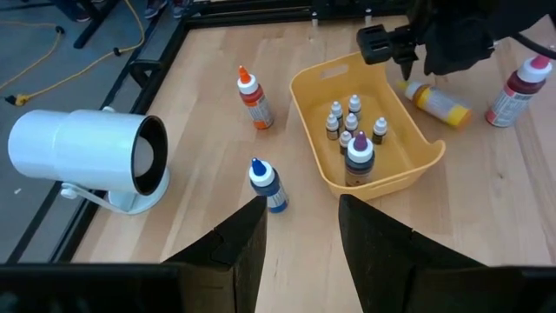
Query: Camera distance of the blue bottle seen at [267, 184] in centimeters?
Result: 32.5
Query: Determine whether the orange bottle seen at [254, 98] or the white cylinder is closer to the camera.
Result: white cylinder
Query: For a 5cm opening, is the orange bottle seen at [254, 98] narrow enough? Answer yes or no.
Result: Yes
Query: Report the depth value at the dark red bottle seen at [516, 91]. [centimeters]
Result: 34.4
